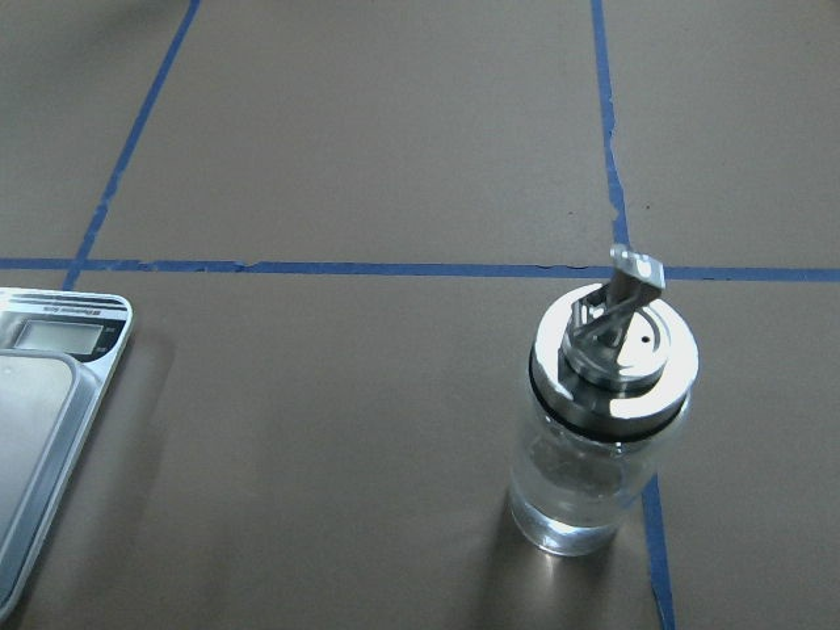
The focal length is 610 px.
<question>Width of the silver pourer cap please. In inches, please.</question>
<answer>2.1 inches.</answer>
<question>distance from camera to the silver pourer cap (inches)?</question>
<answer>7.4 inches.</answer>
